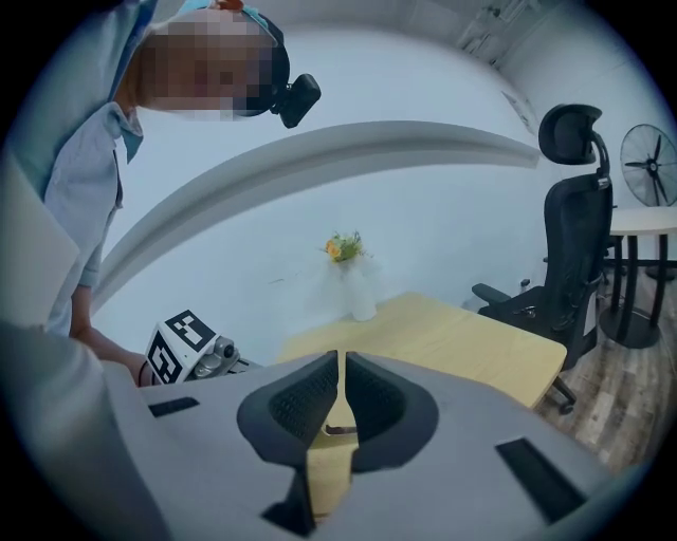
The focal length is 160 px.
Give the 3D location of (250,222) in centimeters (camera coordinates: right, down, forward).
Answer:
(-44.4, -23.4, 70.4)

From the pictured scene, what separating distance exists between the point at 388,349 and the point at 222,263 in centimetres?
82.3

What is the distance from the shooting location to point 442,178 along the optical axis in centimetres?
78.5

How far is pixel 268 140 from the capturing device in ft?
1.750

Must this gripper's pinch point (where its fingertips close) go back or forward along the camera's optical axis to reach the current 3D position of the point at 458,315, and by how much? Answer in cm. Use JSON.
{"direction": "forward", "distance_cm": 31.5}

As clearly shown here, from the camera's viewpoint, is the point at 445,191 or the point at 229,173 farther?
the point at 445,191

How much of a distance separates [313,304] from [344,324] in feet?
0.578

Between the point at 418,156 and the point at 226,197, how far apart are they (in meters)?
1.091

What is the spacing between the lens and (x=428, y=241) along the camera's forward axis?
0.786m

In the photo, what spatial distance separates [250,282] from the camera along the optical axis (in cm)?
71.3

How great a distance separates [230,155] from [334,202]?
0.528 m

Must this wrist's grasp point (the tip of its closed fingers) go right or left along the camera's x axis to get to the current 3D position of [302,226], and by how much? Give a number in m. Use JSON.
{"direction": "left", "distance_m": 0.176}

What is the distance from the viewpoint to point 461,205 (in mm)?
801

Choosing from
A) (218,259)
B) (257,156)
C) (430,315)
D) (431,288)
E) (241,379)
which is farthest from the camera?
(431,288)

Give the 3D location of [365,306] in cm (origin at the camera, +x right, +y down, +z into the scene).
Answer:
(9.9, 14.9, 62.7)

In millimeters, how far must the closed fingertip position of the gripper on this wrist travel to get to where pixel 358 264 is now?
529

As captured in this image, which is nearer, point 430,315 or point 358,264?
point 430,315

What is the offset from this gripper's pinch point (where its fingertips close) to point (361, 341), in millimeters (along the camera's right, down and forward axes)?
(75, 186, 396)

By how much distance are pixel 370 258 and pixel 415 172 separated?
562 mm

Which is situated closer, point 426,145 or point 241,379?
point 241,379

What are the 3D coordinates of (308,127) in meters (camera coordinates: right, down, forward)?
(-0.140, -0.616, 0.545)

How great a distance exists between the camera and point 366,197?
749mm

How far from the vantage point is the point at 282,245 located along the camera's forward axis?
0.722 m

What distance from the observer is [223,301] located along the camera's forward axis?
27.63 inches

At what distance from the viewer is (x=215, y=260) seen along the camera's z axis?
2.271 feet

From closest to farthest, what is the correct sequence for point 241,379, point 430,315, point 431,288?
point 241,379 → point 430,315 → point 431,288

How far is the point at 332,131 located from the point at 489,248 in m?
1.158
